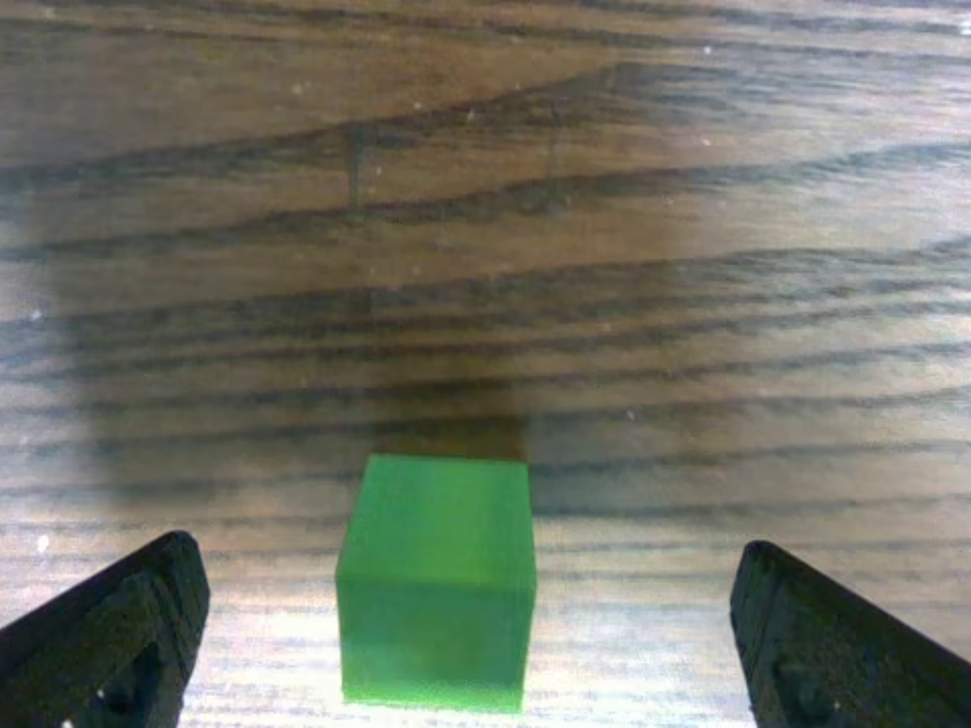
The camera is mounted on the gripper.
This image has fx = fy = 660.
Q: Would you say the end effector should go up or down, in its camera view, to point directly at the green cube located at (437, 555)?
1: down 2: up
A: 2: up
Q: From the jaws, how far left or right is the green cube located at (437, 555) (mm)?
A: left 4 mm
